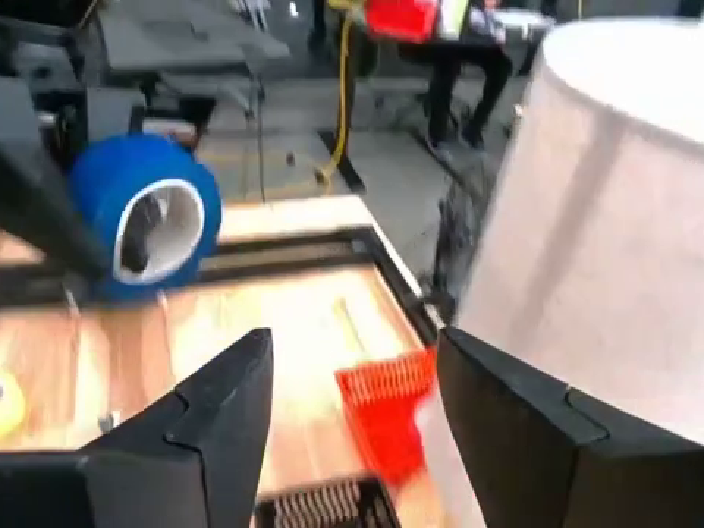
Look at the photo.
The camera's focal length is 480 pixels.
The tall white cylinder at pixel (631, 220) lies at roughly 5.8 in from the camera.
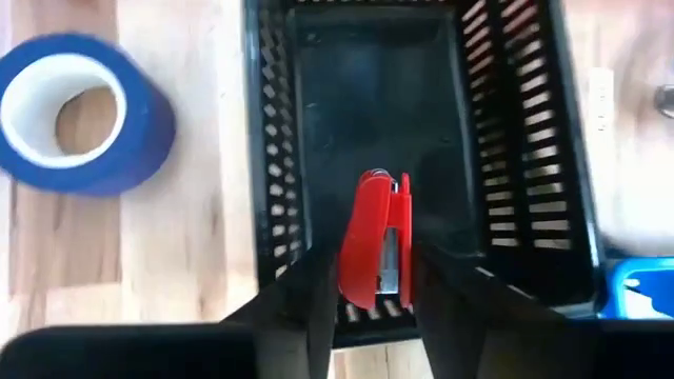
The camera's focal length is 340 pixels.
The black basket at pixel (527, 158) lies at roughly 5.3 in from the camera.
